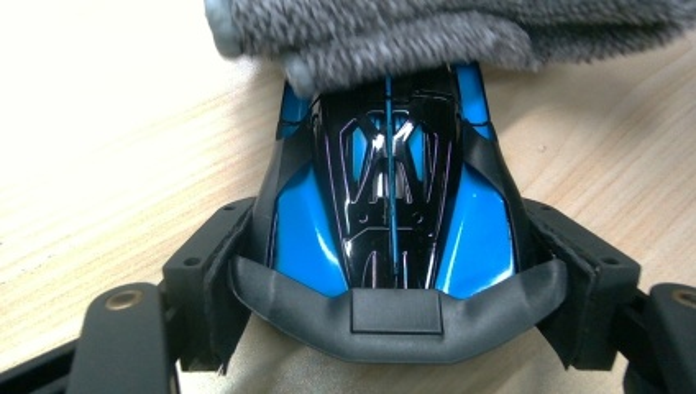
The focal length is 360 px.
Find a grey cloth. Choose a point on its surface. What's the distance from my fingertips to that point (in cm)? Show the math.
Where the fingertips would meet: pixel (378, 220), depth ≈ 11.4 cm
Grey cloth: pixel (342, 43), depth ≈ 8.3 cm
Forward = object depth − fingertip depth = 8.3 − 11.4 = -3.1 cm
Right of the fingertips ≈ -1.1 cm
Down from the fingertips ≈ -4.3 cm
Distance = √(forward² + right² + down²) = √((-3.1)² + (-1.1)² + (-4.3)²) = 5.4 cm
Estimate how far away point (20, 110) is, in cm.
13.8
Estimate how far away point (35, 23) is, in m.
0.166
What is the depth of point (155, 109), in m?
0.138
